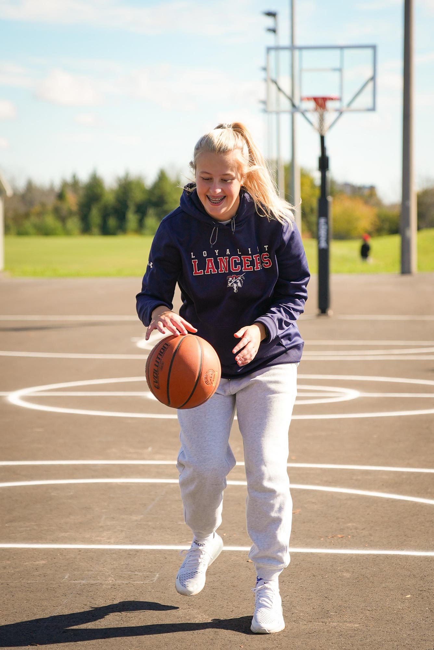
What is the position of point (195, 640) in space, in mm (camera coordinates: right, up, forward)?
(-93, -1377, 3549)

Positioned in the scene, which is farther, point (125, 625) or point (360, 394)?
point (360, 394)

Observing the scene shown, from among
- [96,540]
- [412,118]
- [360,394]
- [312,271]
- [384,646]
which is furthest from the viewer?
[312,271]

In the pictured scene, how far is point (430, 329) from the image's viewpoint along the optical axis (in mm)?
15938

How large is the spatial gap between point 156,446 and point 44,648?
3.60 m

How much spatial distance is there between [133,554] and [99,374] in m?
6.57

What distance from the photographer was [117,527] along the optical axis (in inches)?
197

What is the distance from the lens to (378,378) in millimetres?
10500

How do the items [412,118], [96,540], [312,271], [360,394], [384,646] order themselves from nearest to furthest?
[384,646], [96,540], [360,394], [412,118], [312,271]

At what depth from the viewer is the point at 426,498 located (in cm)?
558

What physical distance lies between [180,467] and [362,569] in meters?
1.19

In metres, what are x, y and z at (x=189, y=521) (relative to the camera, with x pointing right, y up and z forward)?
(-0.13, -0.98, 4.04)

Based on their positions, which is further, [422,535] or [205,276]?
[422,535]

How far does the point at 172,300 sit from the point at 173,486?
2201 mm

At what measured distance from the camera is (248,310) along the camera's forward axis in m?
3.98

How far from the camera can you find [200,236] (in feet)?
13.1

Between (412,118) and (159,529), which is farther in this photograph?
(412,118)

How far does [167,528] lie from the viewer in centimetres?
500

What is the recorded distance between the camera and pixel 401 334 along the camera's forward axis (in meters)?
15.1

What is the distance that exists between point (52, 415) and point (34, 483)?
248 cm

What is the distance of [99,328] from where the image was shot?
16.7 meters

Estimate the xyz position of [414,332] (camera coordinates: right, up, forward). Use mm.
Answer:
(3735, -144, 15375)

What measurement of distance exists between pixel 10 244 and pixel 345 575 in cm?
7252
